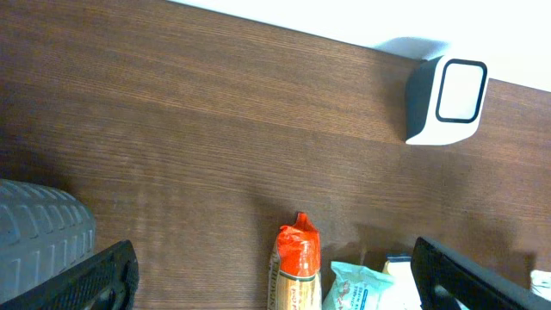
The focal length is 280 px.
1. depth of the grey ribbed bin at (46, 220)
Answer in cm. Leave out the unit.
23.1
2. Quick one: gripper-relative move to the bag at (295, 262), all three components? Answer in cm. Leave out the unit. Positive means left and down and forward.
(-2.3, 18.8, 17.2)
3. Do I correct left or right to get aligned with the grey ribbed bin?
left
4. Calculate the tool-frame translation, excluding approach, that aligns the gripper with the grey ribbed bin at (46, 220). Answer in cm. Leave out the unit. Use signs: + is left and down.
(19.2, 7.9)
